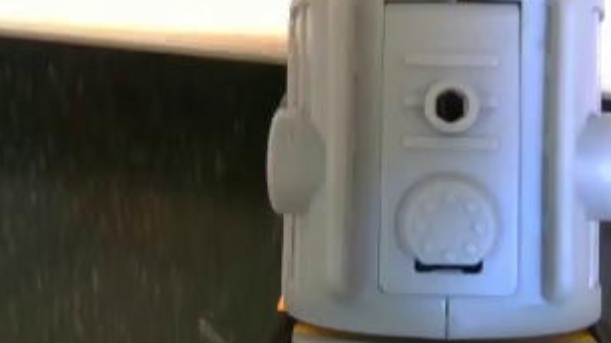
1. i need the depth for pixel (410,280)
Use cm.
8.0 cm.
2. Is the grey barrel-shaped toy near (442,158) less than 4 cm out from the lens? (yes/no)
No.
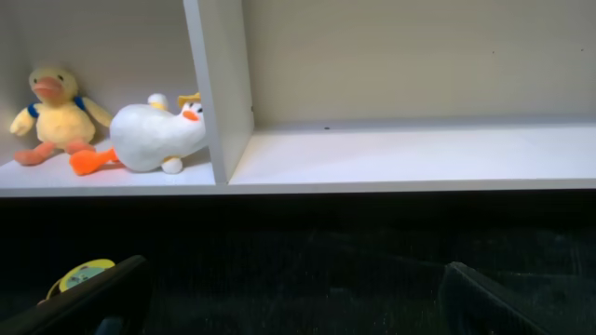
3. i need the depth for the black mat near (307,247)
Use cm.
33.8 cm.
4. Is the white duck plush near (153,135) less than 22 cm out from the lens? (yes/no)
No.
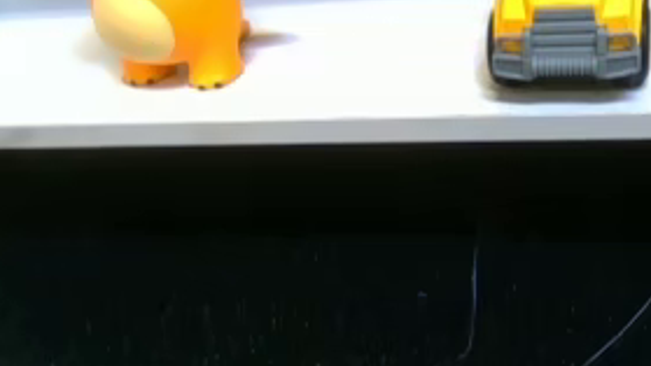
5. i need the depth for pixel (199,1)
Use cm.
34.9 cm.
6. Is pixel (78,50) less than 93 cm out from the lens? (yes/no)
Yes.
